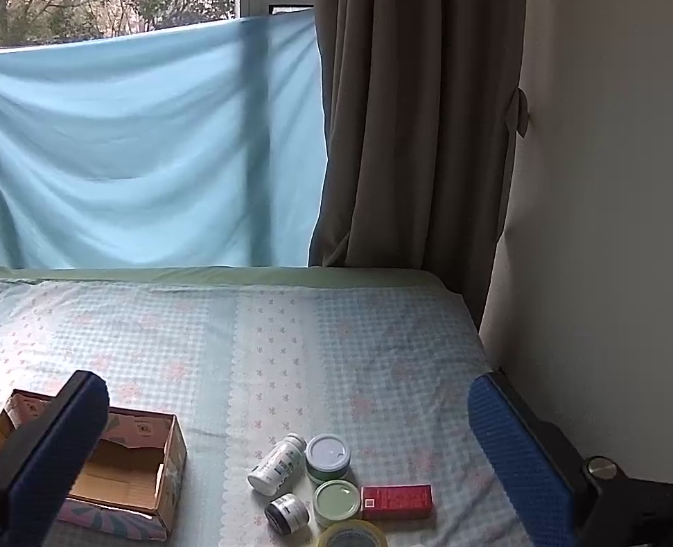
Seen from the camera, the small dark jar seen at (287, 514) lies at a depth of 51.6 centimeters.
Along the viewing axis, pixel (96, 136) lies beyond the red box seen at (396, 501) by 49.1 centimeters.
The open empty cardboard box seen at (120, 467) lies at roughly 57.6 centimeters from the camera.
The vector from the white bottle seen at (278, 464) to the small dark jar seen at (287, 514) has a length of 9.0 centimeters.
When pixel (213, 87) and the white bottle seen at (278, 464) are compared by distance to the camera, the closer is the white bottle seen at (278, 464).
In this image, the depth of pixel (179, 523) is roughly 52.3 centimeters.
